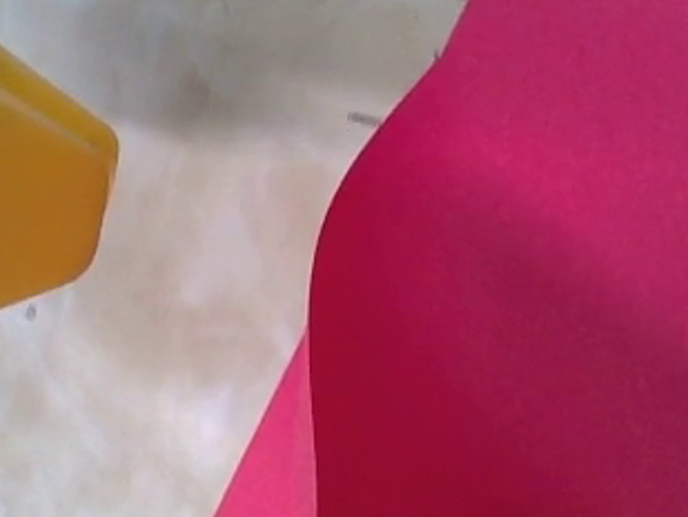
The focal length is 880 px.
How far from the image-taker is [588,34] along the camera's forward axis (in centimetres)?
12.6

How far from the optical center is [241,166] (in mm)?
169

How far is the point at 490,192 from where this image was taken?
13.3 centimetres

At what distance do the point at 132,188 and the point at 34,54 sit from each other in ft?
0.187

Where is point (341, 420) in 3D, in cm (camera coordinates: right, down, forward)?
(0.0, 2.7, 14.6)

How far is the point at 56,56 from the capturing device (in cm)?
21.3

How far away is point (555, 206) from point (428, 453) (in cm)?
4.2

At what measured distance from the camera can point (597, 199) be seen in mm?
123

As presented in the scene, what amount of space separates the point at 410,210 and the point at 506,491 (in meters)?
0.046

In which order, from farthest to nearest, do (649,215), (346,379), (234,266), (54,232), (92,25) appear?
(92,25) → (234,266) → (346,379) → (649,215) → (54,232)

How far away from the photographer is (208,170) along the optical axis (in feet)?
0.573

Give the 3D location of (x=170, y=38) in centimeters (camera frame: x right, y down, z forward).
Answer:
(-3.7, -4.6, 18.7)

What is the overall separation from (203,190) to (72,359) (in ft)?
0.176

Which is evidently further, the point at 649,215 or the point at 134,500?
the point at 134,500

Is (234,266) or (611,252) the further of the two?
(234,266)

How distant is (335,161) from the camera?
155 millimetres

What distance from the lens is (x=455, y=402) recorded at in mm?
133

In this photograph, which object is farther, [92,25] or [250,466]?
[92,25]

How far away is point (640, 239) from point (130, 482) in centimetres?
11.4

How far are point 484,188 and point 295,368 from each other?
47 millimetres

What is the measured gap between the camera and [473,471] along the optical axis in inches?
5.12

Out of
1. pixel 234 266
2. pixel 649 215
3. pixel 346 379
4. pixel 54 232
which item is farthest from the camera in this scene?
pixel 234 266

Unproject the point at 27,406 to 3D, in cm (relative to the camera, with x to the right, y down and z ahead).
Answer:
(-7.5, 3.5, 20.4)
